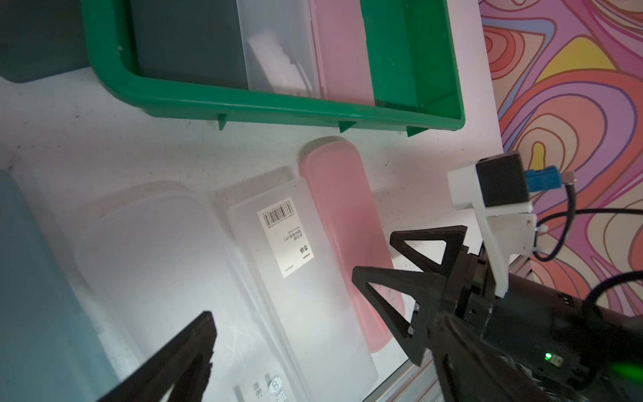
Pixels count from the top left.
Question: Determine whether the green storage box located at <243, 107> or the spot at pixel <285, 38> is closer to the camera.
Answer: the green storage box located at <243, 107>

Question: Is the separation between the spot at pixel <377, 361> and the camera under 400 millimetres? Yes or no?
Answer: yes

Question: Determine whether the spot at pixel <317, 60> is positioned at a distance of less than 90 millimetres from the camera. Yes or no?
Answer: no

